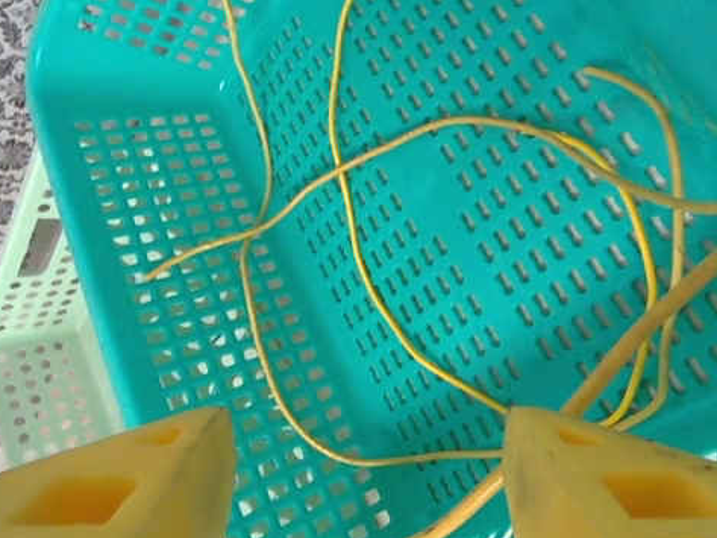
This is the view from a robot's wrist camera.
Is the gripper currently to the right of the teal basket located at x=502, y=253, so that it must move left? no
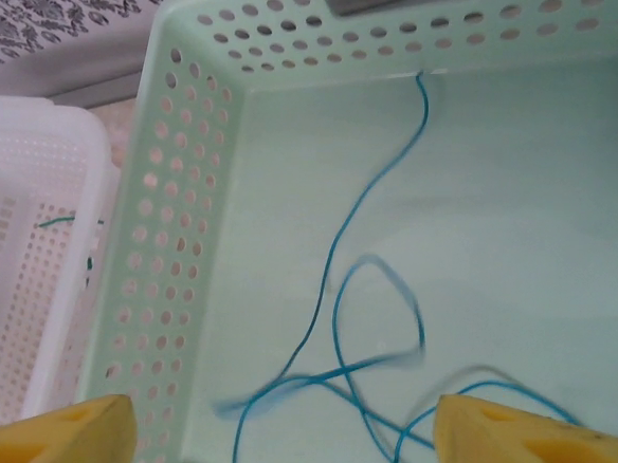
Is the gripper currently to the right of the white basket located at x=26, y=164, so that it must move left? yes
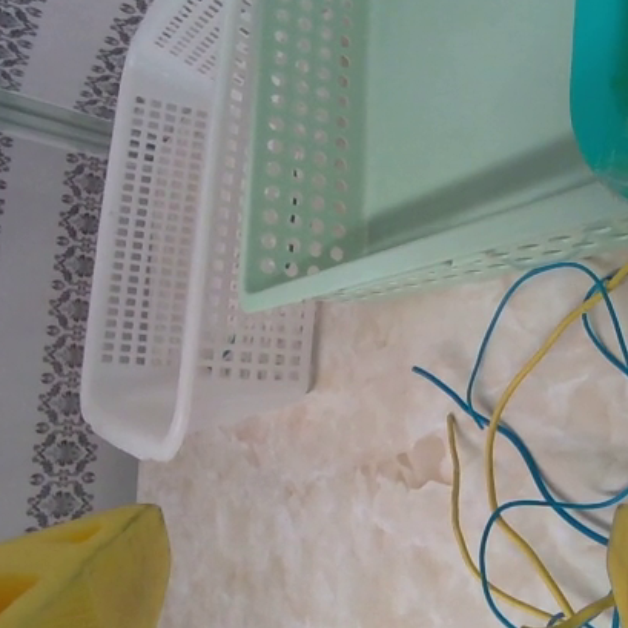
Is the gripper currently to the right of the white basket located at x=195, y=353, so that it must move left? yes
